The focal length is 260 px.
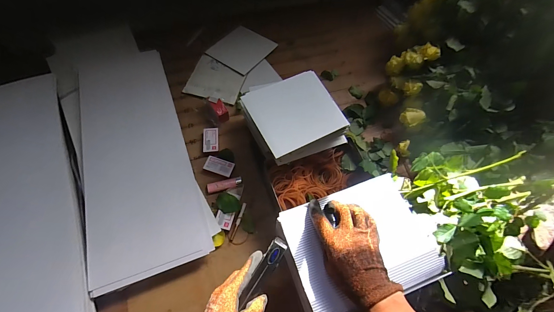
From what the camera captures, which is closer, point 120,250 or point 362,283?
point 362,283

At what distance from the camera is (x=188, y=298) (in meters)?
0.511

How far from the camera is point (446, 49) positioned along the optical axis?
645 millimetres

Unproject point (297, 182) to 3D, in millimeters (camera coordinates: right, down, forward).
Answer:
(44, 56, 543)

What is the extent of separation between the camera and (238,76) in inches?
29.39

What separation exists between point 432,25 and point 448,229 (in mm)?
579

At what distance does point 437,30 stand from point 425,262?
0.626m

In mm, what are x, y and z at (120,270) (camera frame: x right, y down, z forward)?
(-306, 223, 502)

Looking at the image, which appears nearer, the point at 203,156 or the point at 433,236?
the point at 433,236

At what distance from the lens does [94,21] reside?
71.6 cm

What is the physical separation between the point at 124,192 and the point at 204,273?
0.815 feet

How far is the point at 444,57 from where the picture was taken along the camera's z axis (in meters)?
0.651

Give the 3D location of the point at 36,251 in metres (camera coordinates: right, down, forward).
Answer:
(-0.547, 0.216, 0.583)

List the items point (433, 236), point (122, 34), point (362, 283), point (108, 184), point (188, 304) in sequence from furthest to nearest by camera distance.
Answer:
point (122, 34) > point (108, 184) > point (188, 304) > point (433, 236) > point (362, 283)

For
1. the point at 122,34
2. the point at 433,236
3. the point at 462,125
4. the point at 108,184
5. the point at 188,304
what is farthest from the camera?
the point at 122,34

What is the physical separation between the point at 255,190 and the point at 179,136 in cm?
23.0

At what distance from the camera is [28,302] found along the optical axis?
21.97 inches

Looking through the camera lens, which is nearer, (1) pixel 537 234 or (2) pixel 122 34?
(1) pixel 537 234

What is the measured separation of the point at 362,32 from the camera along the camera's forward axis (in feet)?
2.997

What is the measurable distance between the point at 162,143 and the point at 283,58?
0.441m

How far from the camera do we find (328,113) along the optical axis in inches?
20.35

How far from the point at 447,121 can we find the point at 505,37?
0.233 meters

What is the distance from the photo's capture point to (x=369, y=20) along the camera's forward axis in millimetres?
947
